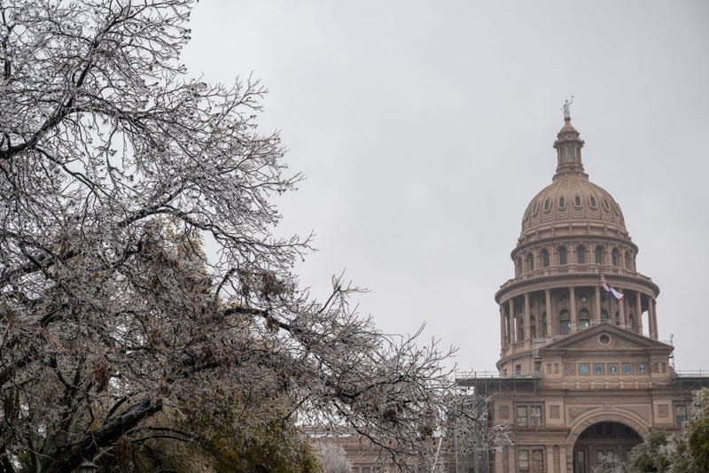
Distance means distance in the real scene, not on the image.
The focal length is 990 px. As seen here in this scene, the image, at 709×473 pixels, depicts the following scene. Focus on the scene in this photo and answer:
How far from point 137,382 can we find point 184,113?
3.07 meters

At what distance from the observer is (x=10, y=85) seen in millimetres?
10359

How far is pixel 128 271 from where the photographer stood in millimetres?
11227

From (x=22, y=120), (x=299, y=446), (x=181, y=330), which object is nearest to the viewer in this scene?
(x=22, y=120)

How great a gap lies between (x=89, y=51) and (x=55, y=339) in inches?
118

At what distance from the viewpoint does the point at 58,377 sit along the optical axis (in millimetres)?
12820

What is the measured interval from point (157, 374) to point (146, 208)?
7.55ft

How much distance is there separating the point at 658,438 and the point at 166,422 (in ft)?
163

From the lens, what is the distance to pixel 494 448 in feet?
43.4

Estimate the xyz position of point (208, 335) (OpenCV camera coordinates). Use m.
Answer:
(-1.68, 1.14, 11.42)

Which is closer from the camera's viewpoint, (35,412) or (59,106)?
(59,106)

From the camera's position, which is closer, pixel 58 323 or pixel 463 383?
pixel 58 323

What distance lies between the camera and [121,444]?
1286cm

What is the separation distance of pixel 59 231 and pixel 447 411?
206 inches

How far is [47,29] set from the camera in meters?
10.6

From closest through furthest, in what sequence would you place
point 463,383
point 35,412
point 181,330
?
1. point 181,330
2. point 463,383
3. point 35,412

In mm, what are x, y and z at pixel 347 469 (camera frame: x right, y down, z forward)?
(-531, 18646, 79375)

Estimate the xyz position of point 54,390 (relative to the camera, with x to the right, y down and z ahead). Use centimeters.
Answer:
(-470, 241, 1559)

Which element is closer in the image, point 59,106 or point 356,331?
point 59,106

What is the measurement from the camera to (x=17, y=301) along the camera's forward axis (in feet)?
36.0

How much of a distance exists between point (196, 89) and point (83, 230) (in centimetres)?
209

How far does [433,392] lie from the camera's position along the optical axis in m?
12.4

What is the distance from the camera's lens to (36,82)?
33.7 ft
